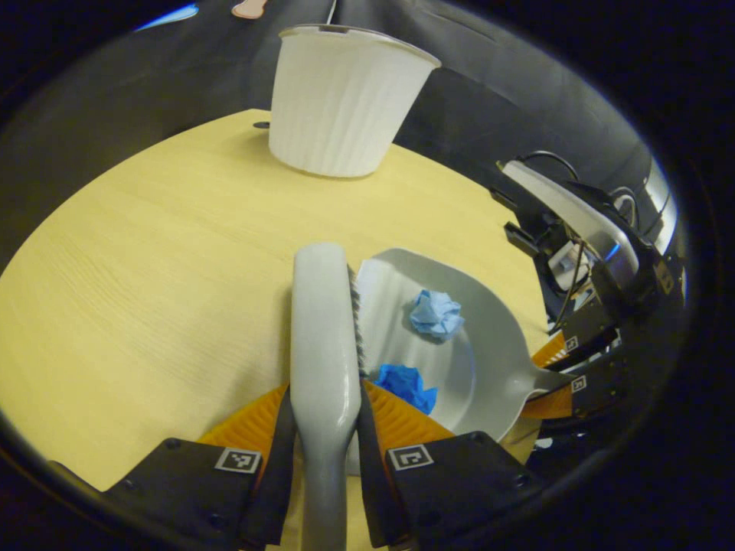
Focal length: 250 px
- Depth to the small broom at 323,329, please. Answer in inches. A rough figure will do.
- 5 in
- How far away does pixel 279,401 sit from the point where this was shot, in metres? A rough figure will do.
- 0.11 m
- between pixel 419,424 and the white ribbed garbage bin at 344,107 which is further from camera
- the white ribbed garbage bin at 344,107
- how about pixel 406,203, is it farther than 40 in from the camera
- no
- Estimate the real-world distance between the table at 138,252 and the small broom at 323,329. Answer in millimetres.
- 244 mm
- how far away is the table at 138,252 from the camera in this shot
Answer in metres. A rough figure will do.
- 0.18 m
